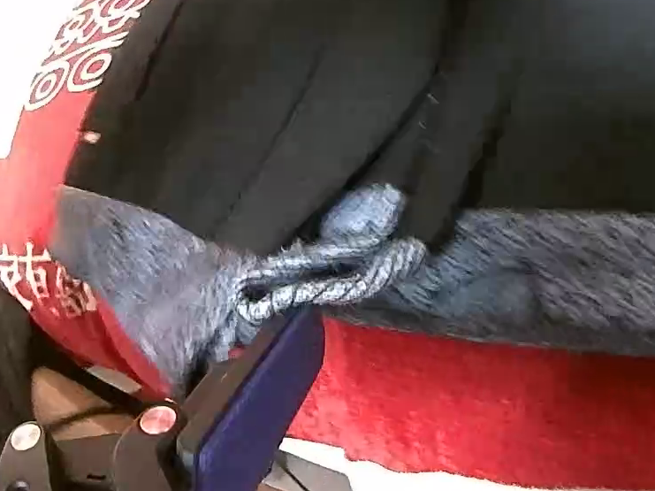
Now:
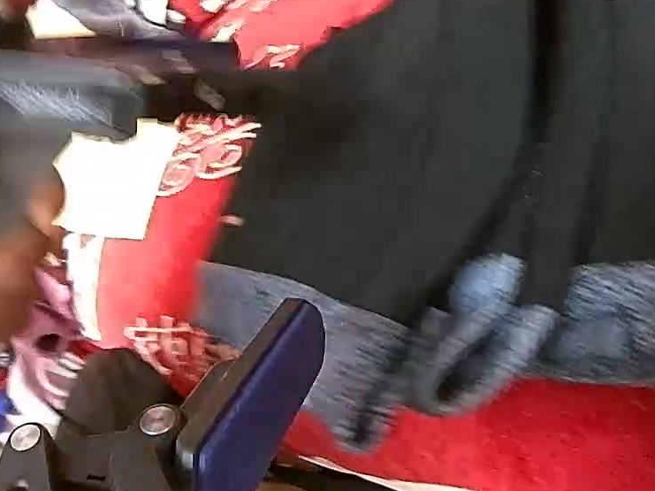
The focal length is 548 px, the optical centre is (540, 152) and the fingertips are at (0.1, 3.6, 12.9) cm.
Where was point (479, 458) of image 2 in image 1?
[353, 417]
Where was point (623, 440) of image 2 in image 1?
[515, 406]
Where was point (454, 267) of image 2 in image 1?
[330, 201]
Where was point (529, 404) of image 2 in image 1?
[407, 360]
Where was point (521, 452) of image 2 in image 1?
[399, 414]
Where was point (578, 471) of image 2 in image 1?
[464, 439]
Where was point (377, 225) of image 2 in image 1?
[241, 148]
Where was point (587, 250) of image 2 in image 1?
[478, 188]
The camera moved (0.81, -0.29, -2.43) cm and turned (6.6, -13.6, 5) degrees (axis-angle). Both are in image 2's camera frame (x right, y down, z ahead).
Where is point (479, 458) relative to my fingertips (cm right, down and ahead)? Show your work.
In image 1: (353, 417)
Lens distortion: too large to triangulate
Depth by eye ≈ 19.7 cm
Right of the camera ≈ -2.5 cm
Down from the camera ≈ 12.5 cm
Offset = (right, down, depth) - fingertips = (-2.5, 12.5, 19.7) - (0.1, 3.6, 12.9) = (-2.6, 8.9, 6.8) cm
Would closing now pinch that exact spot? no
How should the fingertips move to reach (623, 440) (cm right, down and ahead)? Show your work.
In image 1: (515, 406)
Lens distortion: too large to triangulate
Depth by eye ≈ 16.9 cm
Right of the camera ≈ 2.9 cm
Down from the camera ≈ 10.0 cm
Offset = (right, down, depth) - fingertips = (2.9, 10.0, 16.9) - (0.1, 3.6, 12.9) = (2.8, 6.4, 4.0) cm
Would closing now pinch that exact spot? no
